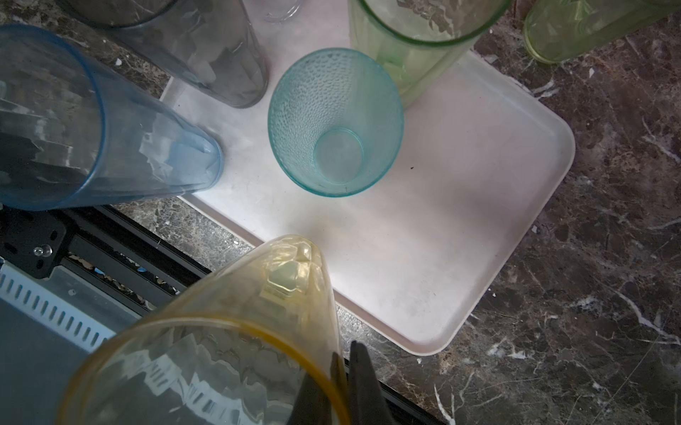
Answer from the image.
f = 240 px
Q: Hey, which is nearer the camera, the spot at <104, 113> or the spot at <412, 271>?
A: The spot at <104, 113>.
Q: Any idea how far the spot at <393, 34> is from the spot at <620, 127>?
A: 0.300 metres.
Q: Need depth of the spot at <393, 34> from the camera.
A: 0.110 metres.
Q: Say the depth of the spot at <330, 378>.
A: 0.075 metres.
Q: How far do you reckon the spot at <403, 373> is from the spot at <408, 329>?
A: 0.051 metres.
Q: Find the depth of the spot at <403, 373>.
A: 0.275 metres.
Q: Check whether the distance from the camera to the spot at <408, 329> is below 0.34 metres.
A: Yes.
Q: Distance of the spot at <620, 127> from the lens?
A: 0.246 metres.
